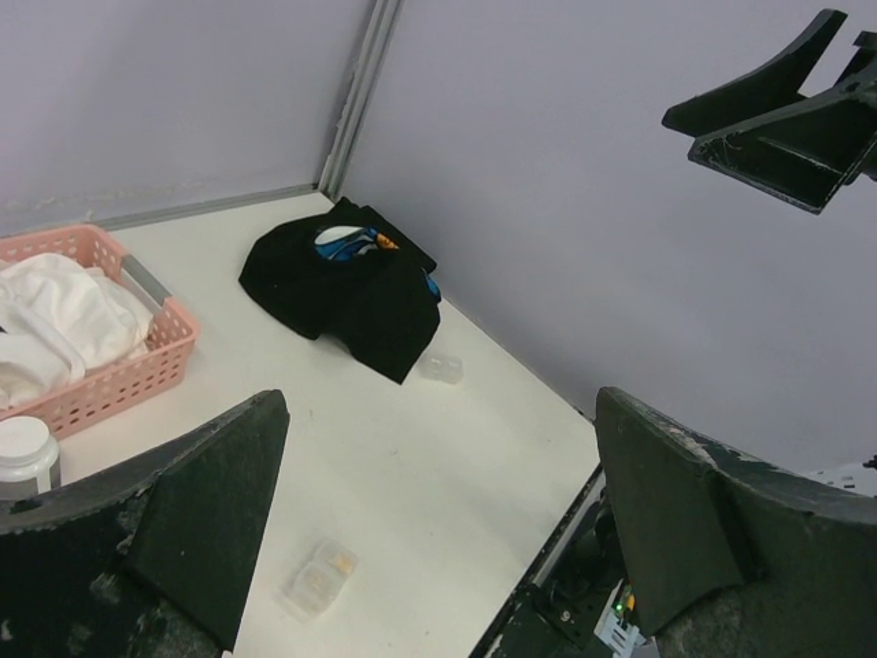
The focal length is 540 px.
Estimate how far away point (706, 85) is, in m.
0.675
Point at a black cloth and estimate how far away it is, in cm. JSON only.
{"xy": [373, 300], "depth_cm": 74.5}
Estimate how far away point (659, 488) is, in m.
0.103
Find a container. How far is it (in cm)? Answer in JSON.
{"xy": [29, 446], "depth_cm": 41.1}
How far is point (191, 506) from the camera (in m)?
0.092
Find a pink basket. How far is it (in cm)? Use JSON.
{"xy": [114, 390], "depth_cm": 51.6}
